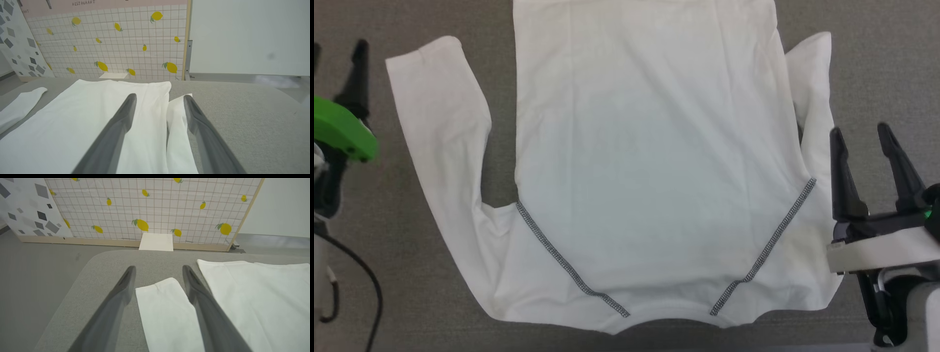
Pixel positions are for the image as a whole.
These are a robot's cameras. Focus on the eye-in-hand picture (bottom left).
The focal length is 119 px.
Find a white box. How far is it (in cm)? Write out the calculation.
Location: (156, 242)
Edge pixels: (141, 241), (172, 242)
Size in pixels = sqrt((172 - 141)^2 + (242 - 241)^2) = 31 px
Physical size ≈ 22.2 cm
Distance = focal length * physical size / size in pixels = 119 * 22.2 / 31 = 85.2 cm
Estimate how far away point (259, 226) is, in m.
0.961
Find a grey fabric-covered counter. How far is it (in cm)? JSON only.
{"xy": [96, 279], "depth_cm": 32.9}
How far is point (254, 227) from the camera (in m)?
0.966
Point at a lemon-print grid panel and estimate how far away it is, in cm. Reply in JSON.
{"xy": [157, 207], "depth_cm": 76.1}
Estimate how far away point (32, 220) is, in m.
0.860
